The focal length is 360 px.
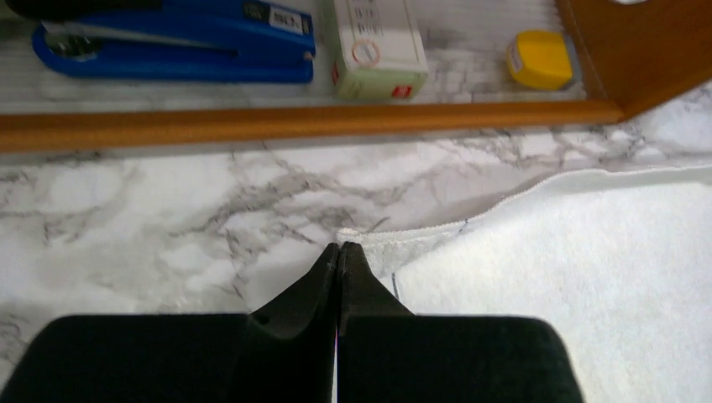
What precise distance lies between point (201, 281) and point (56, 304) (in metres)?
0.07

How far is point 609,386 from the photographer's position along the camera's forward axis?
0.864ft

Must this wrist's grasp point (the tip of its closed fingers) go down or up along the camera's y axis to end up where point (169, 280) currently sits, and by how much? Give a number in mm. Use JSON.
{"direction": "down", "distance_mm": 23}

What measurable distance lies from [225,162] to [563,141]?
0.28 metres

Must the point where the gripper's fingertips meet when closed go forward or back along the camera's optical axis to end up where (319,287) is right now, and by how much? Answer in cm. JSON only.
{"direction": "back", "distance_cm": 5.3}

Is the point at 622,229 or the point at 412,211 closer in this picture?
the point at 412,211

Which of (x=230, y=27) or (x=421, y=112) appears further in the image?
(x=421, y=112)

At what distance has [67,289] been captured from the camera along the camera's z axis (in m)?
0.19

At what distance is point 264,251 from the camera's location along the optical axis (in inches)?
8.75

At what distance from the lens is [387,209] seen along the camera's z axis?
0.25 meters

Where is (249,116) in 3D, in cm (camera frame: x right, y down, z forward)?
(-6.5, -5.4, 21.7)

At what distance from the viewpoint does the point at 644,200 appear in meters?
0.32

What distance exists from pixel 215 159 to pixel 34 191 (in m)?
0.10

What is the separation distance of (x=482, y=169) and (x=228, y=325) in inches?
10.75

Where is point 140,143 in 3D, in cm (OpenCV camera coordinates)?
(-12.2, -3.5, 20.2)

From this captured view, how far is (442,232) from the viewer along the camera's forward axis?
23.7 centimetres

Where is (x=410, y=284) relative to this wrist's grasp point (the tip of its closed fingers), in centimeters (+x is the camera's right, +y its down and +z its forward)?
(4.1, 3.3, 9.1)

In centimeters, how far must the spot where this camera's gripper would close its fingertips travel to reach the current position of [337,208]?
9.4

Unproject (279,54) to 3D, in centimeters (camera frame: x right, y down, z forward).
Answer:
(-4.8, -9.0, 21.5)

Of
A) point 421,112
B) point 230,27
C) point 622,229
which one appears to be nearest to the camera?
point 230,27

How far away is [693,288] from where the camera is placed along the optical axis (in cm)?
30.9

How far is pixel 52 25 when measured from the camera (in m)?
0.18

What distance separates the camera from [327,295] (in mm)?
92

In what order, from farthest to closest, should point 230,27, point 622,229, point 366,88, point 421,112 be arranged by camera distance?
point 622,229
point 421,112
point 366,88
point 230,27

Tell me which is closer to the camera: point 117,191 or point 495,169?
point 117,191

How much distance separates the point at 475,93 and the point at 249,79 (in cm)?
17.8

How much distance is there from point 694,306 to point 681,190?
106 mm
